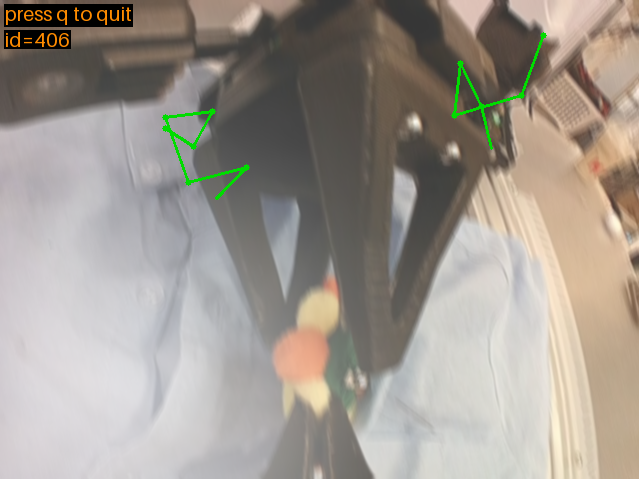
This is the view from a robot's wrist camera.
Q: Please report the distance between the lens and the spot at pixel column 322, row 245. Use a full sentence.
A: Looking through the camera, the spot at pixel column 322, row 245 is about 0.134 metres away.
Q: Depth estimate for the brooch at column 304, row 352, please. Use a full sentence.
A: From the look of it, the brooch at column 304, row 352 is 0.086 metres from the camera.
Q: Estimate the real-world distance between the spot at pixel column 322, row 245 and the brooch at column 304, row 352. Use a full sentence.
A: The actual distance between the spot at pixel column 322, row 245 and the brooch at column 304, row 352 is close to 0.055 metres.
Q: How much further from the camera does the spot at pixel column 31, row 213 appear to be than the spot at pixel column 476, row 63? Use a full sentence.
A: The spot at pixel column 31, row 213 sits deeper in the scene than the spot at pixel column 476, row 63, by 0.041 metres.
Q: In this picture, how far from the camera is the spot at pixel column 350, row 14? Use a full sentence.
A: The z-distance from the camera to the spot at pixel column 350, row 14 is 0.063 metres.
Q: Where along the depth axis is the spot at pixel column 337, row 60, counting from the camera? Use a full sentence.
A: The camera's distance to the spot at pixel column 337, row 60 comes out to 0.064 metres.
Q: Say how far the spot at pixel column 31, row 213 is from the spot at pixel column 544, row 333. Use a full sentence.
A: As the crow flies, the spot at pixel column 31, row 213 to the spot at pixel column 544, row 333 is 0.338 metres.
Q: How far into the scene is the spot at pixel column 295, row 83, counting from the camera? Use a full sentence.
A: The estimated depth of the spot at pixel column 295, row 83 from the camera is 0.081 metres.
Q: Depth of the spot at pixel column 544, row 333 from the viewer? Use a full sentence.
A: Seen from the camera, the spot at pixel column 544, row 333 lies at a depth of 0.217 metres.
